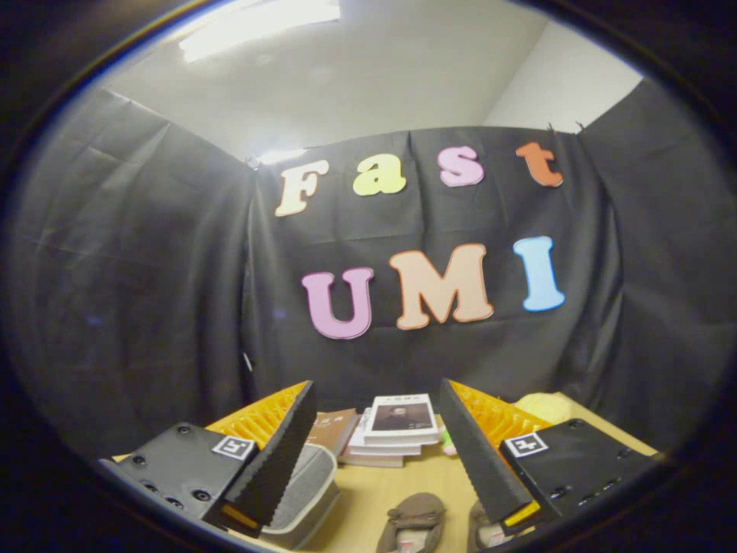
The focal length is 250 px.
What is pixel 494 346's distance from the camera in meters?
0.82

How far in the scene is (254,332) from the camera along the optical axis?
1.05m

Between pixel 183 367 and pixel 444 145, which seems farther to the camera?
pixel 444 145

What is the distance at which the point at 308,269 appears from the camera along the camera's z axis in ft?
3.53

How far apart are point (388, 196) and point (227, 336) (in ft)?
3.23

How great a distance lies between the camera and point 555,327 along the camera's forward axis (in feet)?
2.43

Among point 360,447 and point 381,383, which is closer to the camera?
point 360,447

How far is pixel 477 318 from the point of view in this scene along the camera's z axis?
85.6 centimetres

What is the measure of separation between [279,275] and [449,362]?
2.739 ft

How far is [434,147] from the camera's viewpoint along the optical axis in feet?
3.27

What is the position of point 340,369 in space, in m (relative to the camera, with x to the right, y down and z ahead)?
(-0.120, 0.433, 0.967)

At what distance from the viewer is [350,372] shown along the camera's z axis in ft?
3.13

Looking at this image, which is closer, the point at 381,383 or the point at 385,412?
the point at 385,412

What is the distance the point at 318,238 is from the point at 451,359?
79.1 centimetres

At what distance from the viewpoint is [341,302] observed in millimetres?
1015

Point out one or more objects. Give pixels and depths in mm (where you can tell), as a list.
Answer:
- brown book [331, 429]: 542 mm
- wooden table [379, 480]
- brown shoe [414, 518]
- grey storage box [308, 488]

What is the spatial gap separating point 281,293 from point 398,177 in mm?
777

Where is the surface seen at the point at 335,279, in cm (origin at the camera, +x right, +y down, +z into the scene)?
(-13.8, 1.6, 103.5)
